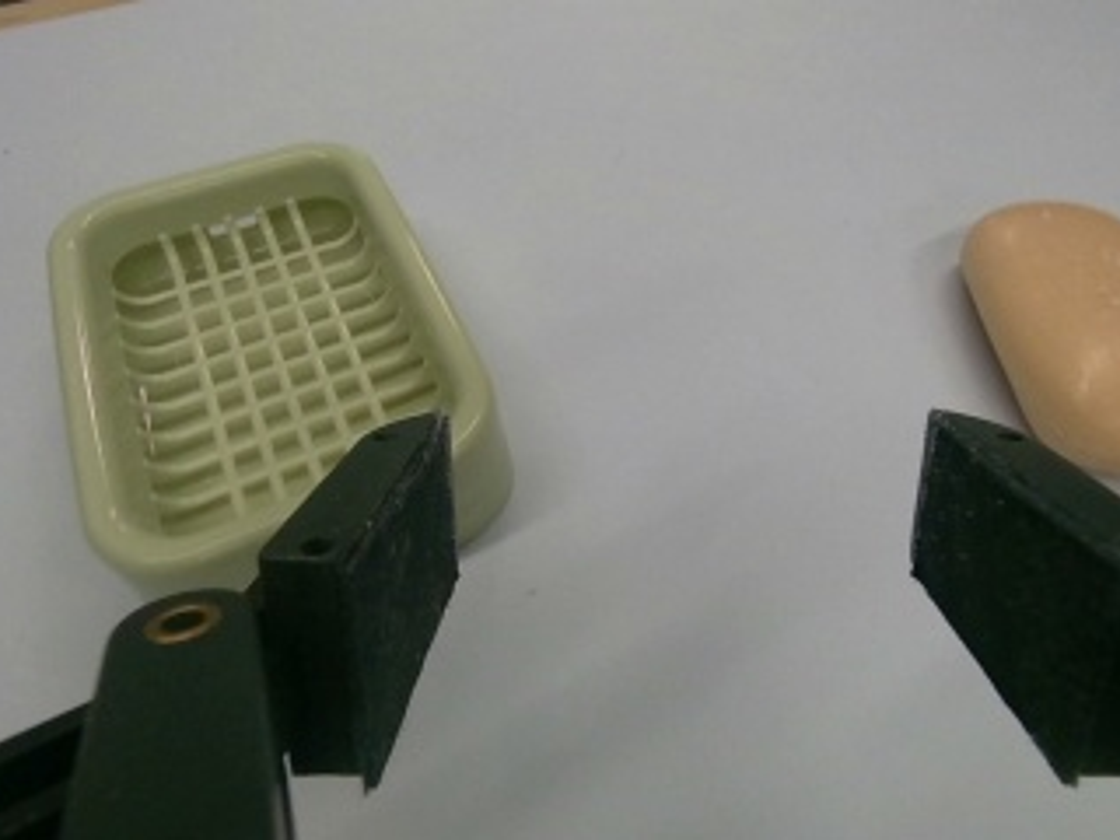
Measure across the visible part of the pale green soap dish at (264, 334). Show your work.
Physical size ≈ 8.4 cm
Edges: (68, 406), (459, 328)
Apparent size = √((459 − 68)² + (406 − 328)²) = 399 px
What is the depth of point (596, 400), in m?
0.205
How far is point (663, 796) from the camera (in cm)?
14.8
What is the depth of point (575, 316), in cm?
22.3
